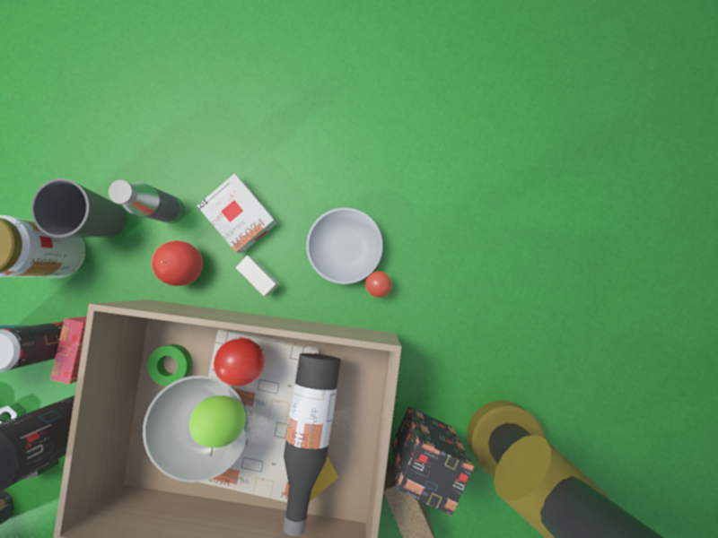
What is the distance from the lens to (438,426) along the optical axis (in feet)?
1.733

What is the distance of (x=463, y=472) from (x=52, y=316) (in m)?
0.662

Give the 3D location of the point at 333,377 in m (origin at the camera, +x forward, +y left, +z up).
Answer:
(0.498, 0.035, -0.148)

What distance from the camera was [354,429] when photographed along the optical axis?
56.1 centimetres

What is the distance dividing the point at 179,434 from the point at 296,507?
19.3 cm

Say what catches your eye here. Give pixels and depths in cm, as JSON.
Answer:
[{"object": "block", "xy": [258, 275], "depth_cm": 54.8}, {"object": "can", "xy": [29, 344], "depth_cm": 46.7}, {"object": "bowl", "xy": [344, 246], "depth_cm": 57.0}]

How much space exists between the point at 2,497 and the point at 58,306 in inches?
11.97

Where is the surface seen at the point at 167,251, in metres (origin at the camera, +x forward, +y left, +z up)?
(0.522, 0.275, 0.025)

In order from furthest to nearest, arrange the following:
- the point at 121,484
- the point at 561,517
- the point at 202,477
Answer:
the point at 121,484, the point at 202,477, the point at 561,517

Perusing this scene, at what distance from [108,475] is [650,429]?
0.809 meters

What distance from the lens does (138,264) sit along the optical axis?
1.921ft

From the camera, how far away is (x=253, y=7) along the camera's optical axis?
594 mm

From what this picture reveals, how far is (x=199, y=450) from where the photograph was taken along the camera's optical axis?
513 mm

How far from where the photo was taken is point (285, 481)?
0.547 m

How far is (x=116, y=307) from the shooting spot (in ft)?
1.527

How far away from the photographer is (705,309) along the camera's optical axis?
551mm

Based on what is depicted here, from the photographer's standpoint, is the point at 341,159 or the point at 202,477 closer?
the point at 202,477

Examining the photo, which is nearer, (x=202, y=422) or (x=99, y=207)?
(x=202, y=422)
